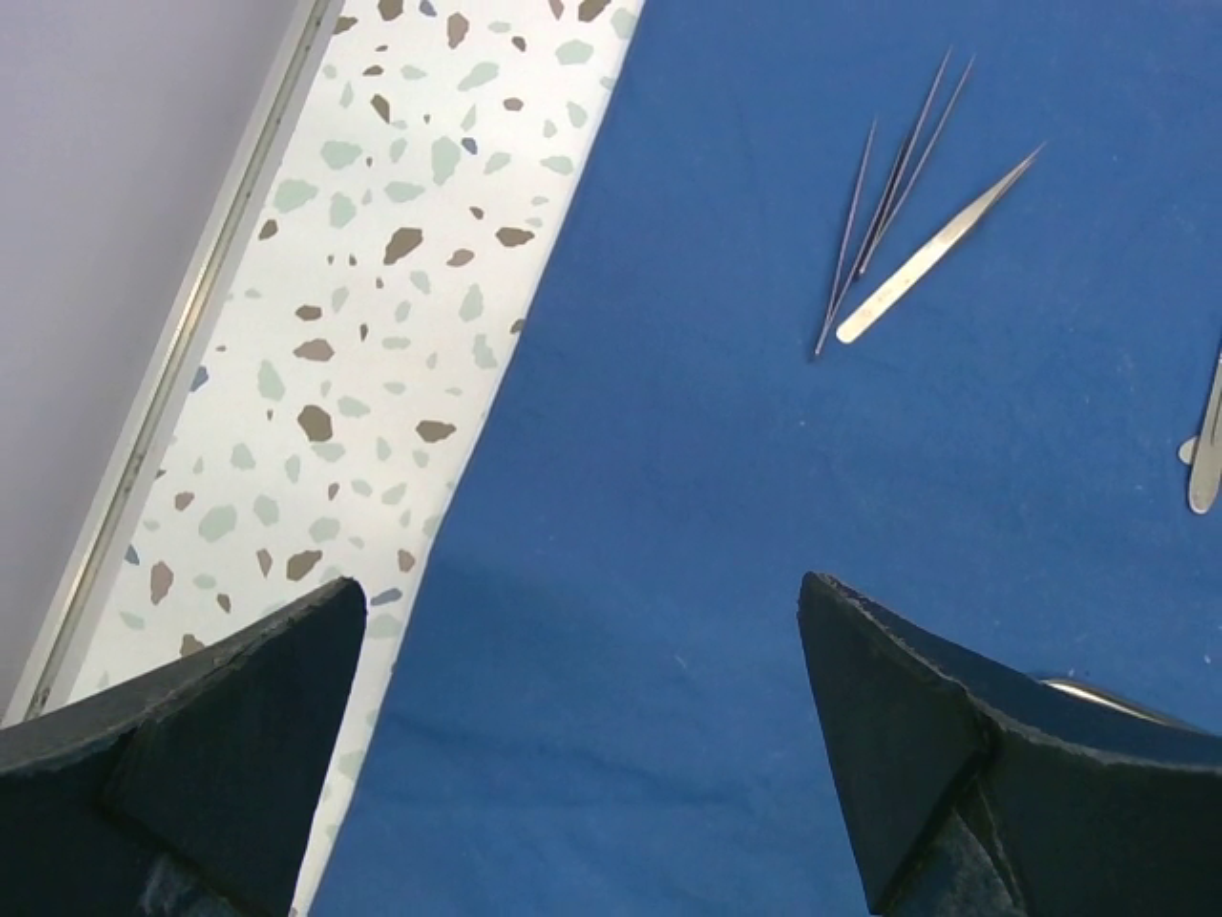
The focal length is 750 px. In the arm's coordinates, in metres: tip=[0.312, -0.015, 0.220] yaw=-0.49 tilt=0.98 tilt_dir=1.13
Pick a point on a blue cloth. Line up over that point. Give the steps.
Blue cloth: pixel (596, 744)
Going straight down, the gripper lands at: (635, 576)
Error right in the image ≈ -0.018 m
Error up in the image ≈ -0.075 m
Image right, in the arm's axes = (cos(yaw), sin(yaw)) = (cos(-0.49), sin(-0.49)) = (0.882, -0.471)
Image up, in the arm's axes = (-sin(yaw), cos(yaw)) = (0.471, 0.882)
Move = error right · image right + error up · image up = -0.018 · (0.882, -0.471) + (-0.075) · (0.471, 0.882) = (-0.051, -0.058) m
Target = tip + move = (0.312, -0.015) + (-0.051, -0.058) = (0.261, -0.073) m
Length of the move = √((-0.051)² + (-0.058)²) = 0.077 m
Lined up before moving (within 0.02 m)? 0.077 ≥ 0.02, so no
